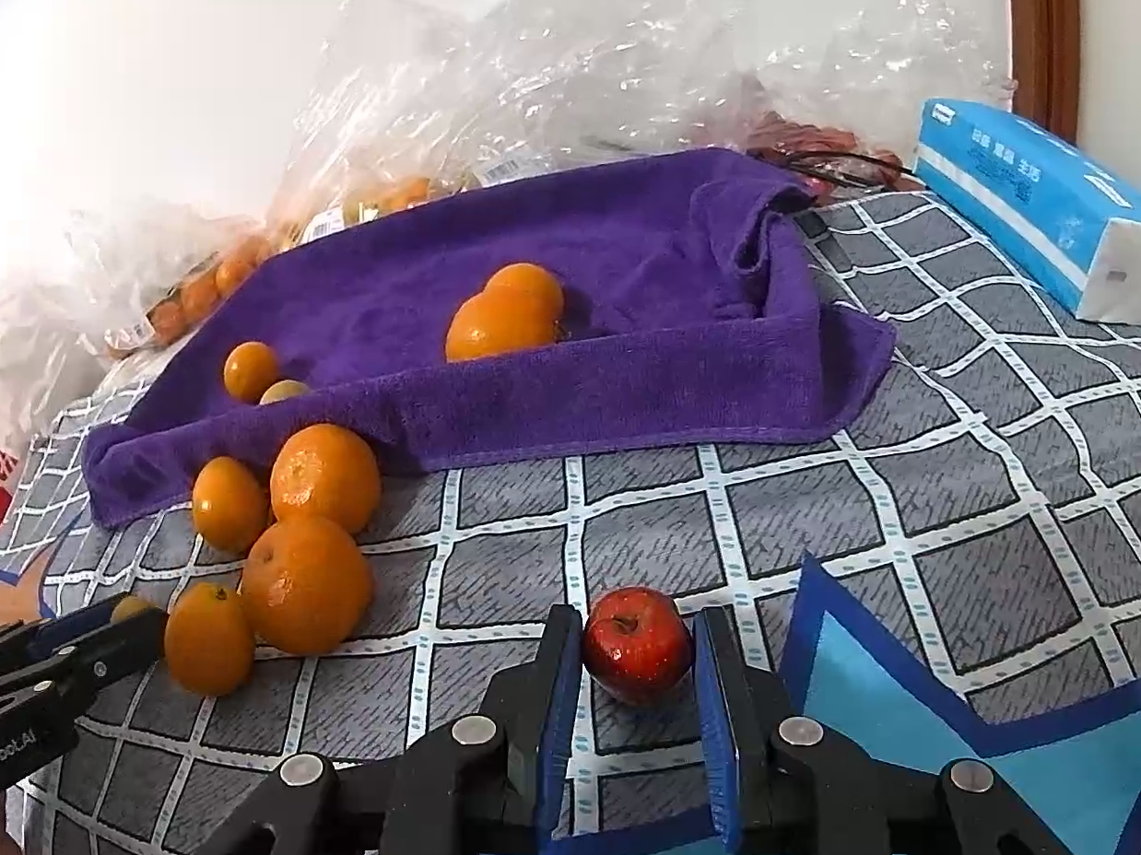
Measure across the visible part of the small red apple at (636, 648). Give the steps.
Real span ≈ 2.4 cm
Opposite edges: (608, 591), (661, 696)
Span in the image = √((661 - 608)² + (696 - 591)²) = 118 px
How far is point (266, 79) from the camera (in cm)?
34.2
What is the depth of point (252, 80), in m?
0.339
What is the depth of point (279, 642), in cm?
13.2
